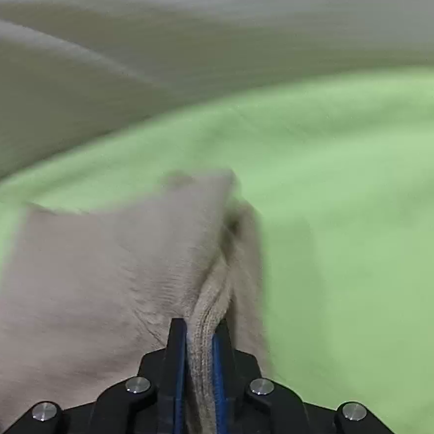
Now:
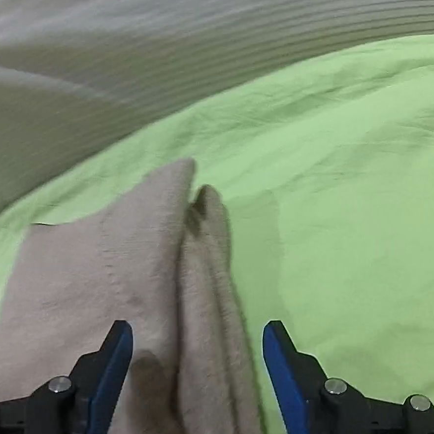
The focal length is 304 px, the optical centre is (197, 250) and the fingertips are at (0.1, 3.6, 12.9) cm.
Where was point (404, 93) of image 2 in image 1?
out of view
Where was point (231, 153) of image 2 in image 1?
[268, 163]
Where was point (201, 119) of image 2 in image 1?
[237, 118]
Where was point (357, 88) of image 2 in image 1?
[410, 118]
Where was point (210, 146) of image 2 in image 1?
[244, 150]
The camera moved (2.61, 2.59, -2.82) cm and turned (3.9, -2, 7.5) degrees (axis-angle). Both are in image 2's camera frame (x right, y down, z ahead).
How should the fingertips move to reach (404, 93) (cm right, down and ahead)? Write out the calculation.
Same point in image 1: out of view, so can't triangulate
Depth by eye ≈ 20.0 cm
Right of the camera ≈ 18.7 cm
Down from the camera ≈ -14.2 cm
From the fingertips = (right, down, depth) − fingertips = (18.7, -14.2, 20.0) − (0.1, 3.6, 12.9) = (18.6, -17.8, 7.1) cm
Would the fingertips close on that exact spot? no
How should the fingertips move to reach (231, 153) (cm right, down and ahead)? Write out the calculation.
Same point in image 1: (268, 163)
Lens distortion: small
Corrected for the turn = (268, 163) rotated by (-3.9, 2, -7.5) degrees = (267, 175)
Shift in x = 267 − 231 = 36 px
Pixels from centre = 267 − 197 = 70 px
Depth = (focal length × move right − pixels from centre × move ahead) ÷ shift = (304 × 2.61 − 70 × (-2.82)) ÷ 36 = (793.44 − (-197.4)) ÷ 36 = 990.84 ÷ 36 = 27.5 cm
Right of the camera ≈ 3.1 cm
Down from the camera ≈ -9.1 cm
From the fingertips = (right, down, depth) − fingertips = (3.1, -9.1, 27.5) − (0.1, 3.6, 12.9) = (3.0, -12.7, 14.6) cm
Would the fingertips close on that exact spot? no
